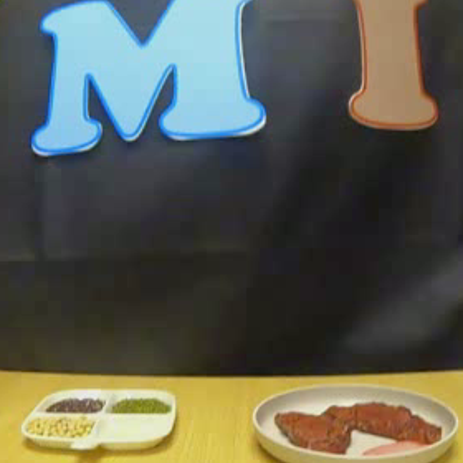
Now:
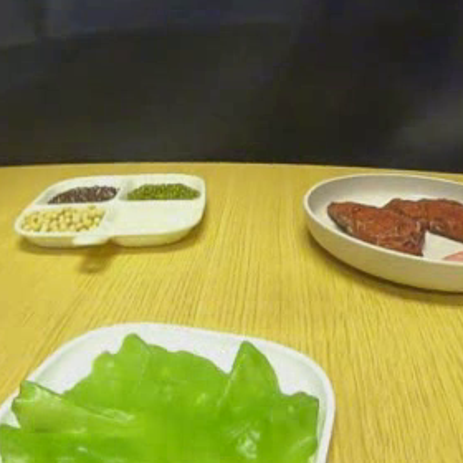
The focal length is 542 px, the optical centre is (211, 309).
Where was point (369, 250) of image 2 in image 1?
[302, 453]
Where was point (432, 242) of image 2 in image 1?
[357, 439]
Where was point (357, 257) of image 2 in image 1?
[293, 457]
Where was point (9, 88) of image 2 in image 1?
[11, 300]
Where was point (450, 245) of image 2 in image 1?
[372, 440]
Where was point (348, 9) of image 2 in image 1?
[296, 234]
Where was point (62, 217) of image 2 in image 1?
[59, 424]
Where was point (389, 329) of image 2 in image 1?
out of view
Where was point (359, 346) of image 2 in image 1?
out of view
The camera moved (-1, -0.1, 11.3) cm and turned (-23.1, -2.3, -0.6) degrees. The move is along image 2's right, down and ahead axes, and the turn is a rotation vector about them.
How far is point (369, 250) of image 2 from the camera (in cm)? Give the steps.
In image 1: (302, 453)
Lens distortion: too large to triangulate
Depth by eye ≈ 33.8 cm
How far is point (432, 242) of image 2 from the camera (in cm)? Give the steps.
In image 1: (357, 439)
Lens distortion: too large to triangulate
Depth by eye ≈ 39.1 cm
